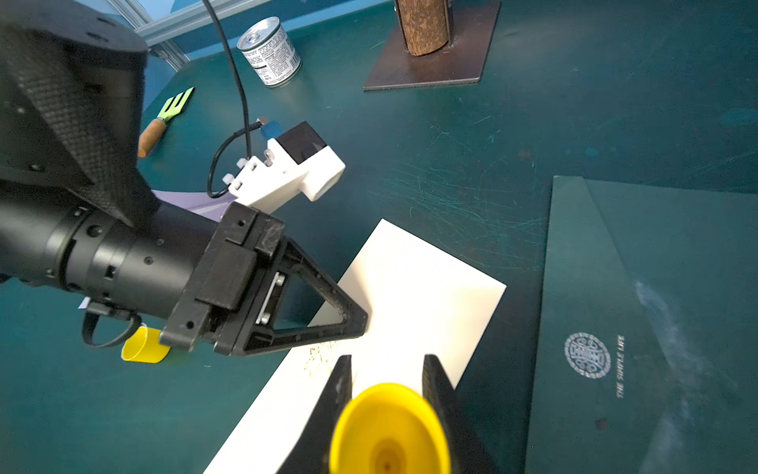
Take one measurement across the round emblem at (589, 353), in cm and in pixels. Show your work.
Real size ≈ 2.1 cm
Edge pixels: (574, 369), (601, 341)
Size in the image = √((601 - 574)² + (369 - 341)²) = 39 px
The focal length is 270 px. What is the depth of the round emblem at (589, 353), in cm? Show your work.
Depth = focal length × real size / size in the image = 270 × 2.1 / 39 = 14.5 cm
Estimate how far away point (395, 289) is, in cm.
20.6
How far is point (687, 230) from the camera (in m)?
0.163
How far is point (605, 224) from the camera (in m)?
0.179
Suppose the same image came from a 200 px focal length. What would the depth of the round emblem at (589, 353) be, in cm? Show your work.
Depth = focal length × real size / size in the image = 200 × 2.1 / 39 = 10.8 cm
